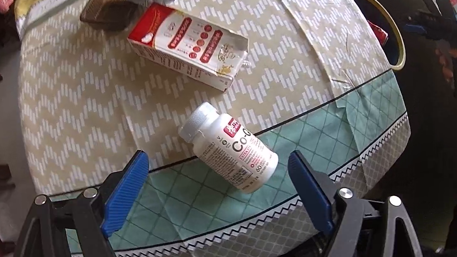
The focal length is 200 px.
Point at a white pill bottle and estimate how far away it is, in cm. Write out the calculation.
Position in the image: (222, 142)
Opposite edges: (190, 115), (267, 180)
Apparent span = √((267 − 190)² + (180 − 115)²) = 101 px
Actual span ≈ 8.2 cm
Depth = focal length × actual span / apparent span = 200 × 8.2 / 101 = 16.2 cm
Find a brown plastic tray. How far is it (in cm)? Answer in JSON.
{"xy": [107, 10], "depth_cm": 21.5}
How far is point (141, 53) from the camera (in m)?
0.20
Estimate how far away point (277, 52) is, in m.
0.22
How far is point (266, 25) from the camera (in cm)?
23.1
